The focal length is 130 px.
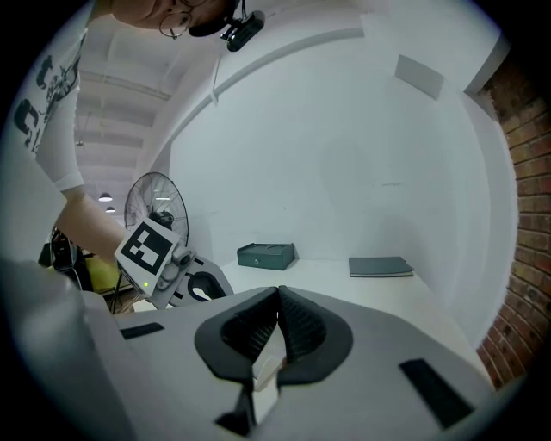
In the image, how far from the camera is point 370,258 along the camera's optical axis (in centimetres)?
46.3

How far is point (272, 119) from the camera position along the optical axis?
0.648m

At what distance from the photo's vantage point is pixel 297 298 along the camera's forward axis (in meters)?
0.086

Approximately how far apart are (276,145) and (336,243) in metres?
0.581

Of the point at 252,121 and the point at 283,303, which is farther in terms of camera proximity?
the point at 252,121

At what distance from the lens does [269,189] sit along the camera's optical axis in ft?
2.264

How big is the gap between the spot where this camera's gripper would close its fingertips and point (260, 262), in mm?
494

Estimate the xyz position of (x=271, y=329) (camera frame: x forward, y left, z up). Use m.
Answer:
(0.092, 0.005, -0.095)

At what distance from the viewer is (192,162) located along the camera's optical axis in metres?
1.085

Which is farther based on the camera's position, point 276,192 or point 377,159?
point 276,192

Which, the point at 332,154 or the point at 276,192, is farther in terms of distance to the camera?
the point at 276,192

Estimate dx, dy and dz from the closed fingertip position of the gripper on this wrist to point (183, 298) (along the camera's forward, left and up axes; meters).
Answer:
(0.042, 0.129, -0.062)

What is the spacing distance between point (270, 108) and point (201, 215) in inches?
38.21

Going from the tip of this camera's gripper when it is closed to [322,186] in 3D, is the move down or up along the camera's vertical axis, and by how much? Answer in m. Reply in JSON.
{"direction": "up", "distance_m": 0.204}

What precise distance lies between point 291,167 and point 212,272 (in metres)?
0.577

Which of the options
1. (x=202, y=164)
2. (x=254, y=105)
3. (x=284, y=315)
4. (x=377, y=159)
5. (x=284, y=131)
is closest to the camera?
(x=284, y=315)

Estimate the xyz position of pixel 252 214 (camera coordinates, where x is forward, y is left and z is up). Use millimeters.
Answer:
(756, 144, 29)

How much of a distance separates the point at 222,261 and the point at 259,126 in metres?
0.983

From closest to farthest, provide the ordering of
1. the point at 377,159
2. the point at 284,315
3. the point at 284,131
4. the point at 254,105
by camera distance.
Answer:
the point at 284,315 → the point at 377,159 → the point at 284,131 → the point at 254,105

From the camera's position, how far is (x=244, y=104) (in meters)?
0.739

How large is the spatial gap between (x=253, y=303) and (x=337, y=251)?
554 millimetres

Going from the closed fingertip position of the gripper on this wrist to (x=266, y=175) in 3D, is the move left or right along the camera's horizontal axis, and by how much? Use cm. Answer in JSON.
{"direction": "left", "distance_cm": 5.2}

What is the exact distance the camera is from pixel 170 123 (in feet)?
4.409

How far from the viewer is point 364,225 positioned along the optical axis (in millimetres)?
483

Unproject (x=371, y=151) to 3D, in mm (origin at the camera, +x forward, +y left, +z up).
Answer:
(441, -401, 292)

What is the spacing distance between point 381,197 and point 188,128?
6.219ft

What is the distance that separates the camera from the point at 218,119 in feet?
2.884
